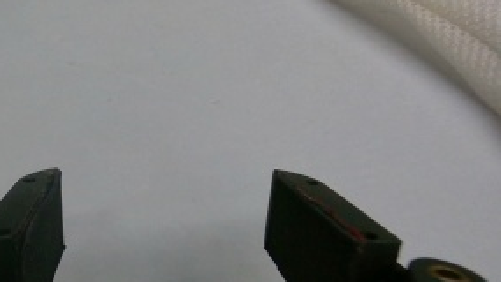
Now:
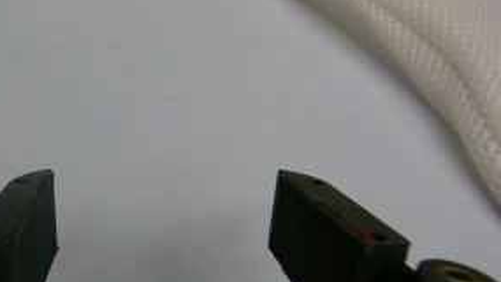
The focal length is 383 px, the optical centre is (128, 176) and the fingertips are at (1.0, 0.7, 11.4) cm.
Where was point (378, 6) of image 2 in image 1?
[425, 7]
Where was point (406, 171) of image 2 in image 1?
[461, 170]
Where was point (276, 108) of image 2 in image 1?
[320, 110]
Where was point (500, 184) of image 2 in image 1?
out of view
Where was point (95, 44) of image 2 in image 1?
[139, 54]
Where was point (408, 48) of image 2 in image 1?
[459, 47]
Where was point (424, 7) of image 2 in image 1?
[475, 5]
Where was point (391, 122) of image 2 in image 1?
[442, 121]
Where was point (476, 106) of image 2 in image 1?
out of view
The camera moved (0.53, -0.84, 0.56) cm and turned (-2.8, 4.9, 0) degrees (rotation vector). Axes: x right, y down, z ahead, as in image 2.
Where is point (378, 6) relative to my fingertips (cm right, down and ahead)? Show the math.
In image 1: (425, 7)
Lens distortion: small
Without the rotation = (425, 7) rotated by (2.8, -4.9, 0) degrees = (381, -5)
Disparity in y = -5 - 6 = -11 px
Pixels from centre = -5 - 176 = -181 px
Depth = (focal length * move down - pixels from centre * move ahead) / disparity = (383 * (-0.84) - (-181) * 0.56) / (-11) = (-321.72 - (-101.36)) / (-11) = -220.36 / (-11) = 20.0 cm
Right of the camera: about 13.2 cm
Down from the camera: about -9.0 cm
Offset = (right, down, depth) - fingertips = (13.2, -9.0, 20.0) - (1.0, 0.7, 11.4) = (12.2, -9.7, 8.6) cm
Between the fingers? no
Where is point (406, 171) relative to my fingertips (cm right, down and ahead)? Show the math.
In image 1: (461, 170)
Lens distortion: small
Without the rotation = (461, 170) rotated by (2.8, -4.9, 0) degrees = (408, 152)
Disparity in y = 152 - 171 = -19 px
Pixels from centre = 152 - 176 = -24 px
Depth = (focal length * move down - pixels from centre * move ahead) / disparity = (383 * (-0.84) - (-24) * 0.56) / (-19) = (-321.72 - (-13.44)) / (-19) = -308.28 / (-19) = 16.2 cm
Right of the camera: about 11.9 cm
Down from the camera: about -0.2 cm
Offset = (right, down, depth) - fingertips = (11.9, -0.2, 16.2) - (1.0, 0.7, 11.4) = (10.9, -0.9, 4.8) cm
Between the fingers? no
